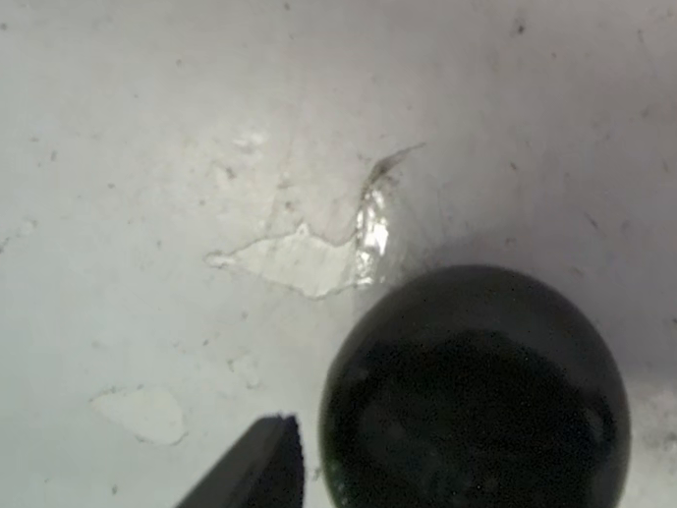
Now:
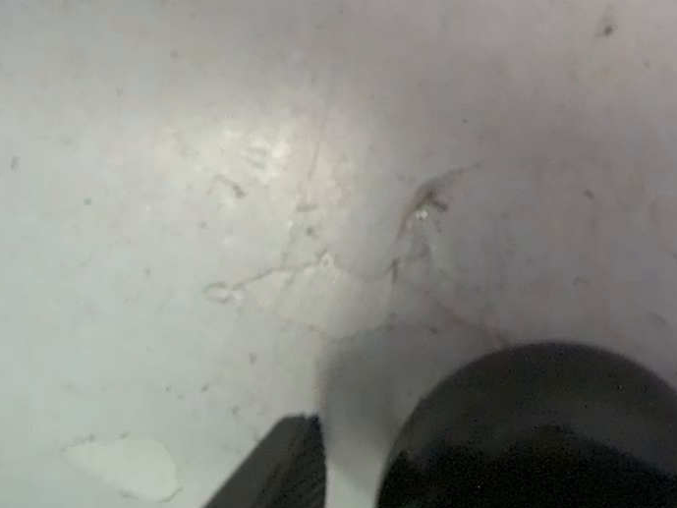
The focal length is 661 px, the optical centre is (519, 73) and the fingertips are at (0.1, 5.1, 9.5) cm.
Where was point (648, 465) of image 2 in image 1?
[551, 361]
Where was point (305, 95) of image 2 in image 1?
[282, 92]
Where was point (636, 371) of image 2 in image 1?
[544, 290]
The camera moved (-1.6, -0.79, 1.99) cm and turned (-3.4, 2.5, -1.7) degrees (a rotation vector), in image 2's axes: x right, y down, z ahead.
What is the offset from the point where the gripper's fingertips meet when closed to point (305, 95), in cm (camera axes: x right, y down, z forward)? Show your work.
Match in image 1: (282, 92)
Lens distortion: small
Corrected for the turn = (282, 92) rotated by (3.4, -2.5, 1.7) degrees = (249, 45)
Shift in x = 249 - 305 = -56 px
Pixels from centre = 249 - 519 = -270 px
Depth = (focal length · move right - pixels from centre · move ahead) / shift = (661 · (-1.6) - (-270) · 1.99) / (-56) = (-1057.6 - (-537.3)) / (-56) = -520.3 / (-56) = 9.3 cm
Right of the camera = (x - centre x) · depth / focal length = (305 - 519) · 9.3 / 661 = -3.0 cm
Down from the camera = (y - centre y) · depth / focal length = (95 - 73) · 9.3 / 661 = 0.3 cm
From the fingertips = (right, down, depth) - fingertips = (-3.0, 0.3, 9.3) - (0.1, 5.1, 9.5) = (-3.1, -4.8, -0.2) cm
Between the fingers? no
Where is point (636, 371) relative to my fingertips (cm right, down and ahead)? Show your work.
Match in image 1: (544, 290)
Lens distortion: small
Corrected for the turn = (544, 290) rotated by (3.4, -2.5, 1.7) degrees = (509, 247)
Shift in x = 509 - 636 = -127 px
Pixels from centre = 509 - 519 = -10 px
Depth = (focal length · move right - pixels from centre · move ahead) / shift = (661 · (-1.6) - (-10) · 1.99) / (-127) = (-1057.6 - (-19.9)) / (-127) = -1037.7 / (-127) = 8.2 cm
Right of the camera ≈ 1.4 cm
Down from the camera ≈ 3.5 cm
From the fingertips = (right, down, depth) - fingertips = (1.4, 3.5, 8.2) - (0.1, 5.1, 9.5) = (1.3, -1.6, -1.3) cm
Between the fingers? no
